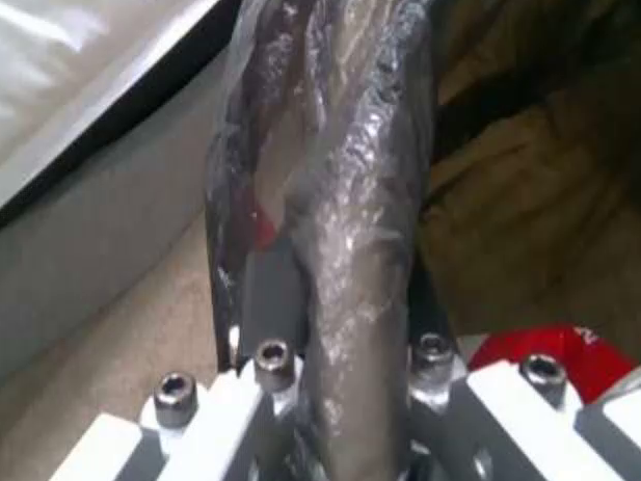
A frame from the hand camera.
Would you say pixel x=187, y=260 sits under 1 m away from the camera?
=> yes
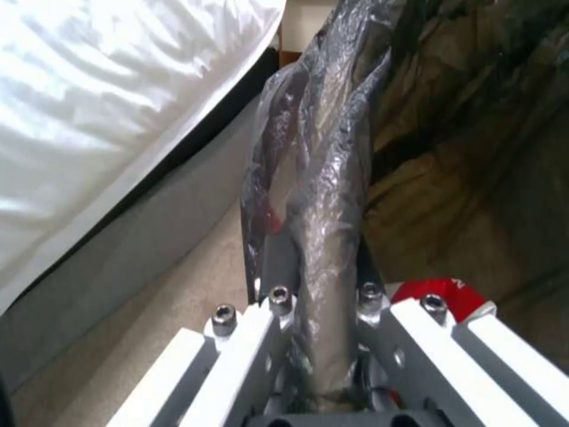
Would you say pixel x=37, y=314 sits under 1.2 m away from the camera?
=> yes
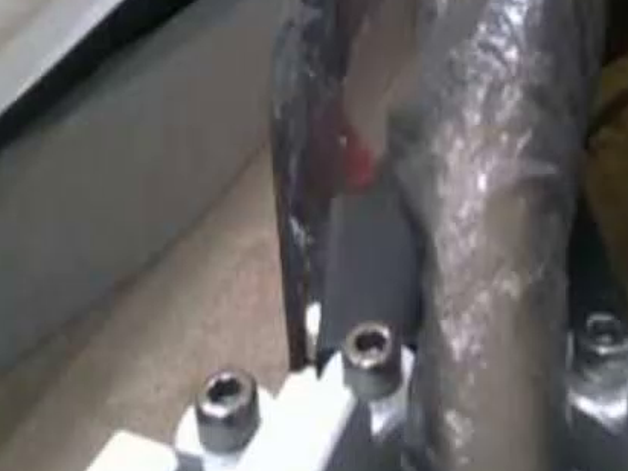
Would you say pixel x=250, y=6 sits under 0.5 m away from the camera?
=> no
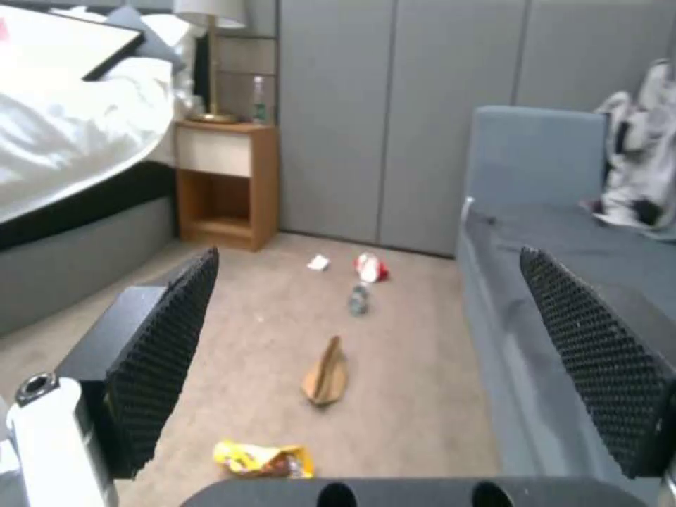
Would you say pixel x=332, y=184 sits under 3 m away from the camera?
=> yes
